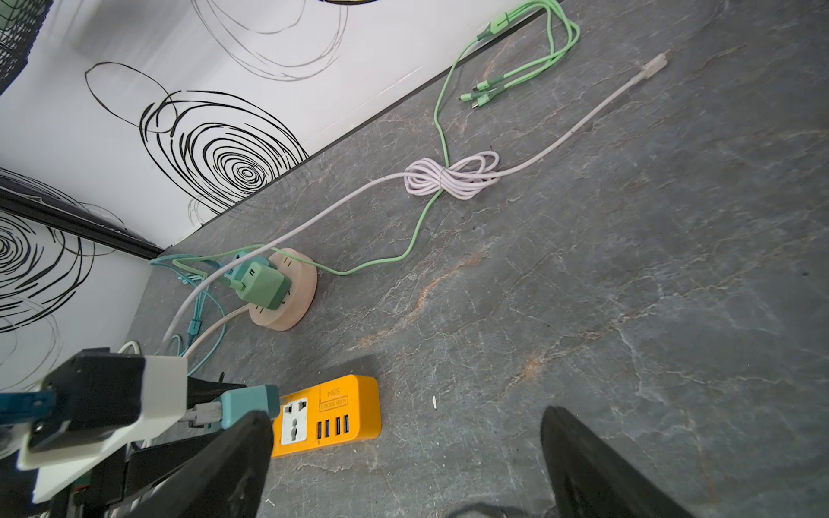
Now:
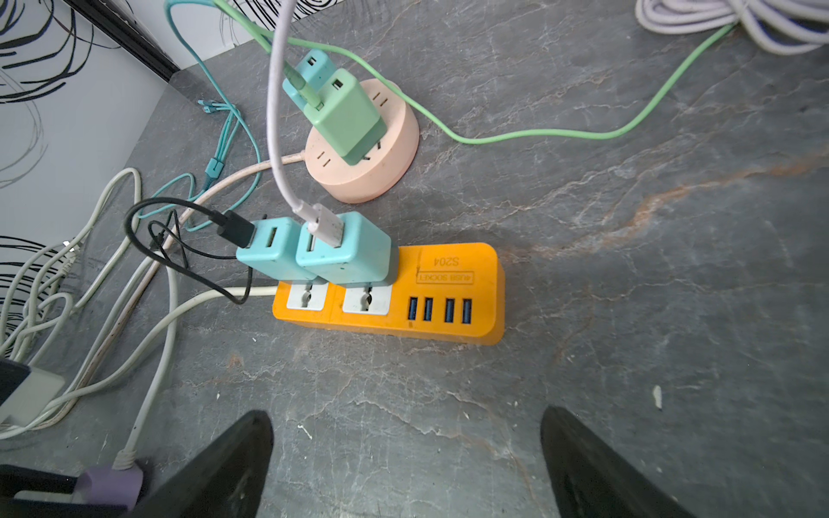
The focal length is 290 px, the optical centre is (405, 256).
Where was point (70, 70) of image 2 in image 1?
[78, 281]
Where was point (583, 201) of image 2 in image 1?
[396, 298]
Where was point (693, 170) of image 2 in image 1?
[438, 269]
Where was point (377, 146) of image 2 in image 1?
[288, 293]
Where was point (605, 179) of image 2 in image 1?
[405, 283]
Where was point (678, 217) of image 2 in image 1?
[434, 297]
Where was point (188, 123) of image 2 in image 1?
[172, 294]
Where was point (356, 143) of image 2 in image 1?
[272, 298]
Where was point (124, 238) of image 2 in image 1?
hidden
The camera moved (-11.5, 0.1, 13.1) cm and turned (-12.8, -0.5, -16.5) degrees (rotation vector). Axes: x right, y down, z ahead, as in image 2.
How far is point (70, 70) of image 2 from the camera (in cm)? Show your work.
In image 1: (78, 281)
Lens distortion: small, but non-square pixels can throw off triangulation
Depth: about 51.7 cm
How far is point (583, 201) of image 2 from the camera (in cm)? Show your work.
In image 1: (396, 298)
Lens distortion: small
Corrected for the turn = (396, 298) rotated by (12.8, 0.5, 16.5) degrees = (396, 230)
Shift in x = 396 - 583 = -187 px
Pixels from centre = 396 - 405 = -9 px
Depth = (focal length * move right - pixels from centre * move ahead) / shift = (290 * (-11.5) - (-9) * 13.1) / (-187) = (-3335 - (-117.9)) / (-187) = -3217.1 / (-187) = 17.2 cm
